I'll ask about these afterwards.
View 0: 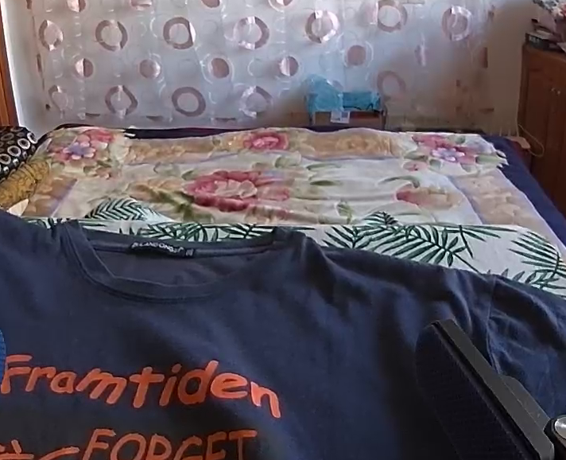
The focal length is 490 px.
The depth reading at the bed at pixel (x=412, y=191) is 1.13 m.
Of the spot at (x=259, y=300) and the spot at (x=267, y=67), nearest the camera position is the spot at (x=259, y=300).
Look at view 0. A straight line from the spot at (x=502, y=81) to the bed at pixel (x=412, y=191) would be 1.20 m long.
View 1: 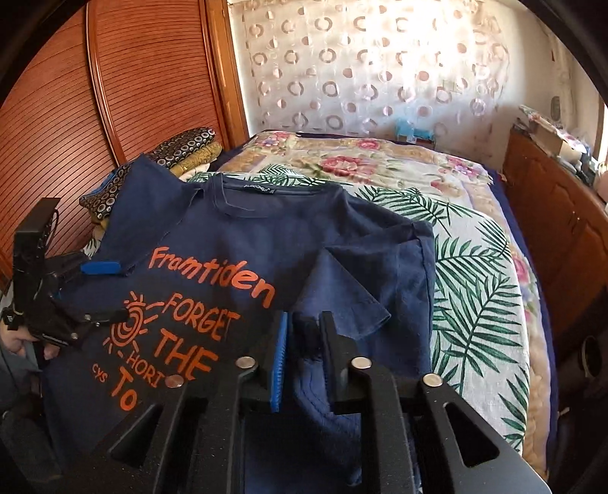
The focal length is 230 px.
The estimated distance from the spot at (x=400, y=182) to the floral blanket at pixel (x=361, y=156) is 0.29 m.
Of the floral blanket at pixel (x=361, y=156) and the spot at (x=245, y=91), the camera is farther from the spot at (x=245, y=91).
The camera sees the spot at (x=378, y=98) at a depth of 1.48 m.
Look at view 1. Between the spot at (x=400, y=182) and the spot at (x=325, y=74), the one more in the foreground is the spot at (x=400, y=182).
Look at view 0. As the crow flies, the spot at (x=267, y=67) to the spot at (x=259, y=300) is 1.82 m.
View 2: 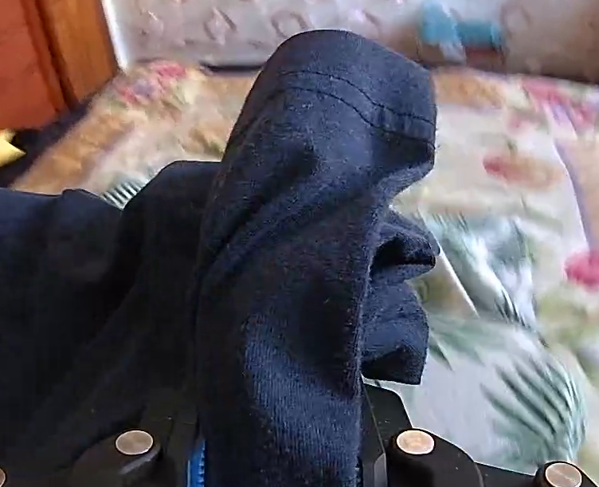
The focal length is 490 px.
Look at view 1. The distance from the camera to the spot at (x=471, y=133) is 1.29 m.
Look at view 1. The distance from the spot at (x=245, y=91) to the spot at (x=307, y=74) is 0.65 m.
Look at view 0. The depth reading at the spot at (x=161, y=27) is 1.93 m.
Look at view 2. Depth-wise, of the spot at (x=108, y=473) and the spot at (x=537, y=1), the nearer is the spot at (x=108, y=473).
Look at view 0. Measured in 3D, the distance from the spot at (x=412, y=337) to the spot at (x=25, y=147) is 0.42 m.
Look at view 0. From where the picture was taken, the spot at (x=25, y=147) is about 0.46 m away.
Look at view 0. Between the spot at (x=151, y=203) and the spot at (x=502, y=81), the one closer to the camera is the spot at (x=151, y=203).
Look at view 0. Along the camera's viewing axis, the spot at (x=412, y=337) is 0.31 m out.
